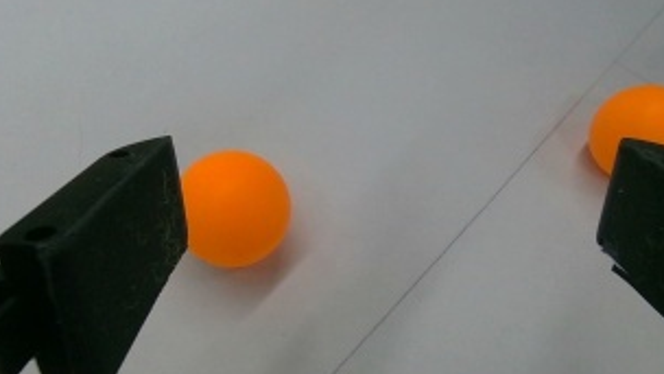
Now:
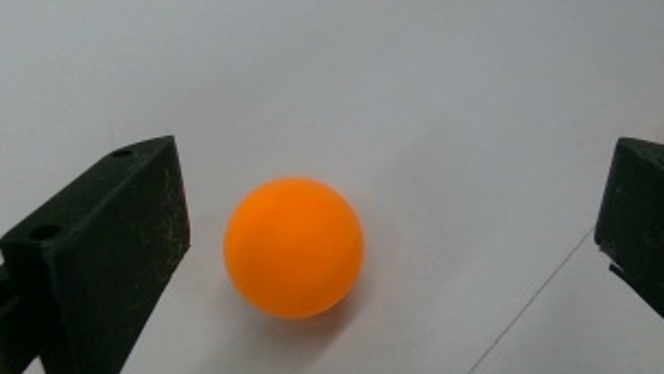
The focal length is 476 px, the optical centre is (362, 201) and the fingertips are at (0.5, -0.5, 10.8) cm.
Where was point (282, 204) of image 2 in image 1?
[219, 172]
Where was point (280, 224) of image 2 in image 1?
[219, 190]
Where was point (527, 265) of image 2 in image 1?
[441, 223]
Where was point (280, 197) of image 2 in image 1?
[218, 167]
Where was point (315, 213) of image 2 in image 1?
[250, 181]
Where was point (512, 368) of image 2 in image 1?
[427, 307]
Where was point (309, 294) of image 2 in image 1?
[241, 242]
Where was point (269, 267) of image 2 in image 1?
[207, 222]
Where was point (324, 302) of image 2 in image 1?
[256, 254]
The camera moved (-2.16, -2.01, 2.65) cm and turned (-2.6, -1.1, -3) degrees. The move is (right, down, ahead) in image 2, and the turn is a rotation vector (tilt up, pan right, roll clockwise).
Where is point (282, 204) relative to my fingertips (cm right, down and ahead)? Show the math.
In image 1: (219, 172)
Lens distortion: small
With the camera's turn undone = (219, 172) rotated by (2.6, 1.1, 3) degrees = (231, 143)
Shift in y = 143 - 204 = -61 px
Pixels from centre = 143 - 201 = -58 px
Depth = (focal length * move down - pixels from centre * move ahead) / shift = (476 * (-2.01) - (-58) * 2.65) / (-61) = (-956.76 - (-153.7)) / (-61) = -803.06 / (-61) = 13.2 cm
Right of the camera = (x - centre x) * depth / focal length = (282 - 362) * 13.2 / 476 = -2.2 cm
Down from the camera = (y - centre y) * depth / focal length = (204 - 201) * 13.2 / 476 = 0.1 cm
Offset = (right, down, depth) - fingertips = (-2.2, 0.1, 13.2) - (0.5, -0.5, 10.8) = (-2.7, 0.6, 2.4) cm
Between the fingers? no
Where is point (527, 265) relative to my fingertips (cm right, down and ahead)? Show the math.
In image 1: (441, 223)
Lens distortion: small
With the camera's turn undone = (441, 223) rotated by (2.6, 1.1, 3) degrees = (450, 206)
Shift in x = 450 - 527 = -77 px
Pixels from centre = 450 - 362 = 88 px
Depth = (focal length * move right - pixels from centre * move ahead) / shift = (476 * (-2.16) - 88 * 2.65) / (-77) = (-1028.16 - 233.2) / (-77) = -1261.36 / (-77) = 16.4 cm
Right of the camera = (x - centre x) * depth / focal length = (527 - 362) * 16.4 / 476 = 5.7 cm
Down from the camera = (y - centre y) * depth / focal length = (265 - 201) * 16.4 / 476 = 2.2 cm
Offset = (right, down, depth) - fingertips = (5.7, 2.2, 16.4) - (0.5, -0.5, 10.8) = (5.2, 2.7, 5.6) cm
Between the fingers? no
